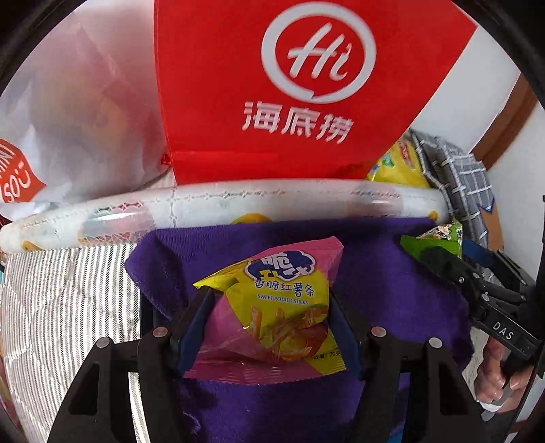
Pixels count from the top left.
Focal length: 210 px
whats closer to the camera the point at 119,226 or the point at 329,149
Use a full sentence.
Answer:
The point at 119,226 and the point at 329,149 differ in depth, and the closer of them is the point at 119,226.
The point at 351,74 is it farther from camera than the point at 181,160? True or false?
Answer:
False
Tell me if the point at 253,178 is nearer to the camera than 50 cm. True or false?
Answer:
True
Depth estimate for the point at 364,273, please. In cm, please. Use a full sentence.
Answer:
The point at 364,273 sits 19.2 cm from the camera.
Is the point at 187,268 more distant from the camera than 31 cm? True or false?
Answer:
False
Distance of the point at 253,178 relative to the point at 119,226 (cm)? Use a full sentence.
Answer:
The straight-line distance between the point at 119,226 and the point at 253,178 is 13.5 cm.
